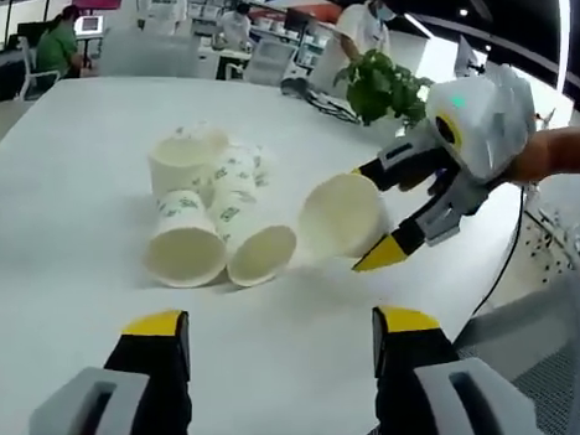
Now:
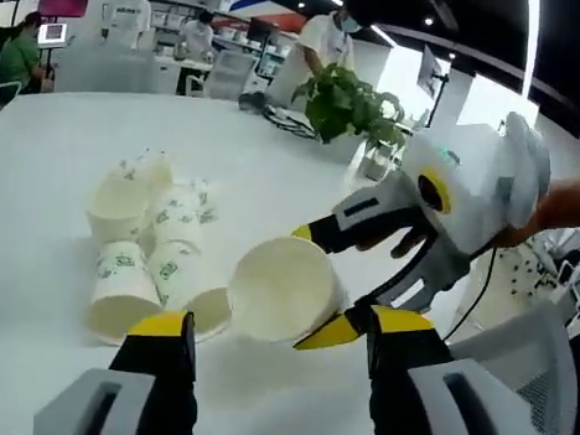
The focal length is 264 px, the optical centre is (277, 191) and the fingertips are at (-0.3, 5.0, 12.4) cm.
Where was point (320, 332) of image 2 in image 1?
[372, 254]
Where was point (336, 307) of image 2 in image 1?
[384, 230]
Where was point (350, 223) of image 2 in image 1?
[391, 164]
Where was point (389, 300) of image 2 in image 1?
[425, 222]
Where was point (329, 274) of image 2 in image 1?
[378, 203]
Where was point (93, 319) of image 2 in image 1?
[153, 257]
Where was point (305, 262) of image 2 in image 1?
[360, 193]
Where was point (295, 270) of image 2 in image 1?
[352, 201]
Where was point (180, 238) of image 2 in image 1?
[238, 190]
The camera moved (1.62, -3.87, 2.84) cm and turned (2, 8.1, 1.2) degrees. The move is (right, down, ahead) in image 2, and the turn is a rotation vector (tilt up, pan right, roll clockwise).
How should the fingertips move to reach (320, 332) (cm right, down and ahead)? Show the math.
In image 1: (372, 254)
Lens distortion: too large to triangulate
Depth by eye: about 16.0 cm
Right of the camera: about 2.9 cm
Down from the camera: about 9.7 cm
Offset = (right, down, depth) - fingertips = (2.9, 9.7, 16.0) - (-0.3, 5.0, 12.4) = (3.2, 4.7, 3.6) cm
Between the fingers? no
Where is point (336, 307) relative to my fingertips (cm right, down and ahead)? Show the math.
In image 1: (384, 230)
Lens distortion: too large to triangulate
Depth by eye: about 15.7 cm
Right of the camera: about 3.8 cm
Down from the camera: about 7.6 cm
Offset = (right, down, depth) - fingertips = (3.8, 7.6, 15.7) - (-0.3, 5.0, 12.4) = (4.1, 2.6, 3.3) cm
Between the fingers? no
